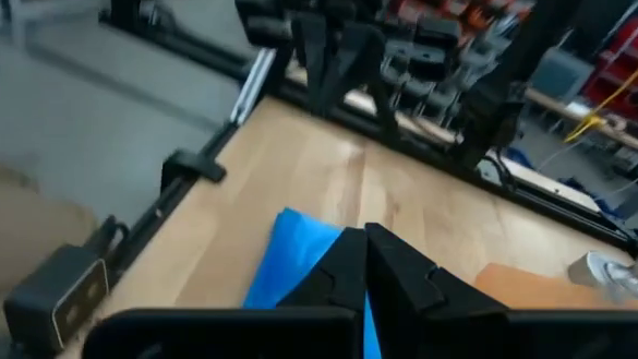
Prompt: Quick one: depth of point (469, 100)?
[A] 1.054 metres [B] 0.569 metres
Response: B

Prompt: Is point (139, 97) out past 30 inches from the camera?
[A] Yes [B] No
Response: A

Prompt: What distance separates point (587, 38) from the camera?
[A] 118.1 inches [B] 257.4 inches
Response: A

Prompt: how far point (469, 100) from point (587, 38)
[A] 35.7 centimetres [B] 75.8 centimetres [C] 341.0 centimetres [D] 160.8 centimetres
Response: C

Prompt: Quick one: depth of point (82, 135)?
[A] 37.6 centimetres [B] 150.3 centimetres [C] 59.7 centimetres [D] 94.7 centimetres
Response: B

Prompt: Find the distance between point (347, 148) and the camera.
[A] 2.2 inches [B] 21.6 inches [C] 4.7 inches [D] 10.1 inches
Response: B

